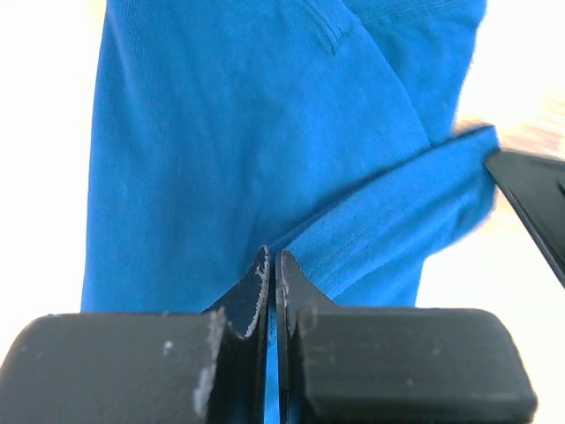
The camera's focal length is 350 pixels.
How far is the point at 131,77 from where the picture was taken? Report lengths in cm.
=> 12.8 centimetres
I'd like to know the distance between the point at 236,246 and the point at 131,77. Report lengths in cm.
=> 8.1 centimetres
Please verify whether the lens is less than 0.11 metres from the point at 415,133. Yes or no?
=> no
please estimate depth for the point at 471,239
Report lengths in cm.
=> 21.8 centimetres
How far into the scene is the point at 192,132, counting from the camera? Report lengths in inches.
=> 5.5 inches
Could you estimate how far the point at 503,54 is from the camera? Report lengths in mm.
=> 192 millimetres
